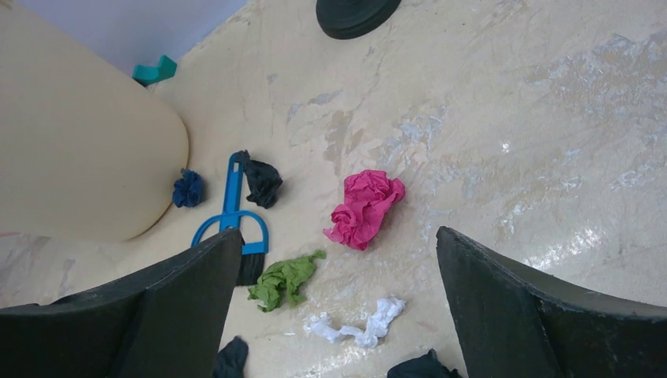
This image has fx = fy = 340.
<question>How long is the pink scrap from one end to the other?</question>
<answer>7.1 centimeters</answer>
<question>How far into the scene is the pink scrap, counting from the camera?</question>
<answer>27.9 centimeters</answer>
